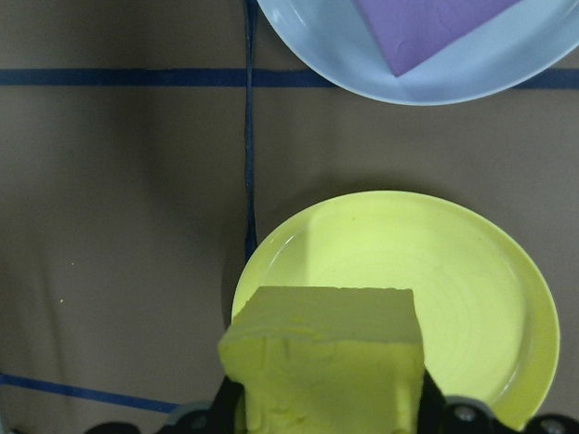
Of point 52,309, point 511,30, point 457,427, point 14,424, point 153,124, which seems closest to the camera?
point 457,427

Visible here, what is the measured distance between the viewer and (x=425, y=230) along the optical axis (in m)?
0.25

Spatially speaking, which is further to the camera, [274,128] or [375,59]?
[274,128]

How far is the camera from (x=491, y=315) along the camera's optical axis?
25.8cm

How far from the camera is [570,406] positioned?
267 millimetres

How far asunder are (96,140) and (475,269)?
251 millimetres

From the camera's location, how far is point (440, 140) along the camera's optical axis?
0.783ft

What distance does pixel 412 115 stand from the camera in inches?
9.37

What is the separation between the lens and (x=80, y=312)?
1.068ft

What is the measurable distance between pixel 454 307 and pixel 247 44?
19.8cm

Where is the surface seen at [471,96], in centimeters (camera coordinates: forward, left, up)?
(21.3, -9.0, 6.0)

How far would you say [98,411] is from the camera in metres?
0.35

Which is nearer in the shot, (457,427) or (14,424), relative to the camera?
(457,427)

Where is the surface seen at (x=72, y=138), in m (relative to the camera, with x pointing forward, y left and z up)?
(0.285, 0.144, 0.052)

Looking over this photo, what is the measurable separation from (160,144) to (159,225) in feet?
0.18

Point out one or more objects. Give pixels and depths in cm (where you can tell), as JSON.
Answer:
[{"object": "yellow plate", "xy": [456, 276], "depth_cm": 25.5}, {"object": "yellow block", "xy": [326, 363]}]

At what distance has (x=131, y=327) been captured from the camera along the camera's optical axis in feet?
1.05

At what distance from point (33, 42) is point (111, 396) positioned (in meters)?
0.27
